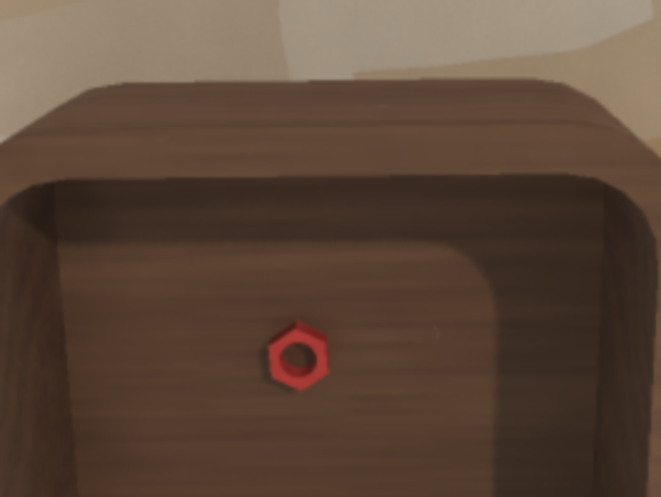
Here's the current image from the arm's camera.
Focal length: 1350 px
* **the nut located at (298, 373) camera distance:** 233 millimetres
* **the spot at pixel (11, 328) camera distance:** 202 millimetres
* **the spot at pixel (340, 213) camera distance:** 228 millimetres
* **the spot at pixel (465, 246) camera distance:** 229 millimetres
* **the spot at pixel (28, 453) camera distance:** 210 millimetres
